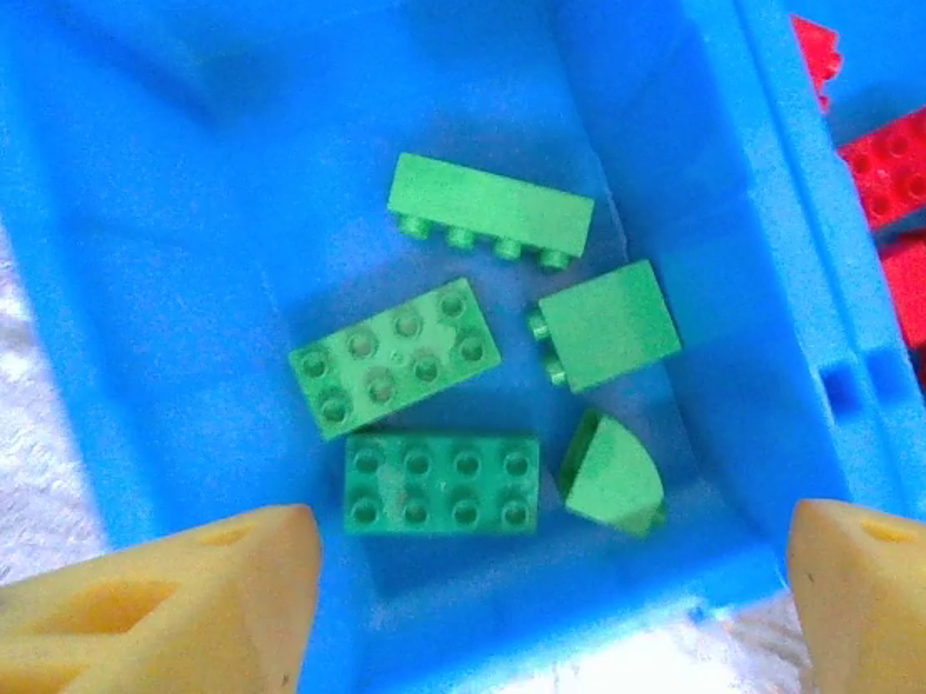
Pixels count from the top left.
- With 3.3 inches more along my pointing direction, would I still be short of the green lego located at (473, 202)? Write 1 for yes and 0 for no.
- 1
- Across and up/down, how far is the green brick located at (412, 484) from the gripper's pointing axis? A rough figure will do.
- 2 inches left; 3 inches down
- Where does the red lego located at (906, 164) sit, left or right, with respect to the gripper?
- Right
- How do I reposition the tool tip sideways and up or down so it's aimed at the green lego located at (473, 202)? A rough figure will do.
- 1 inch to the left / 0 inches up
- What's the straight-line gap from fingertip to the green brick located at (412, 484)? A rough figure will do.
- 5 inches
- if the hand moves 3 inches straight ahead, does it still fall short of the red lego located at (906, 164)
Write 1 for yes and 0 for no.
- 1
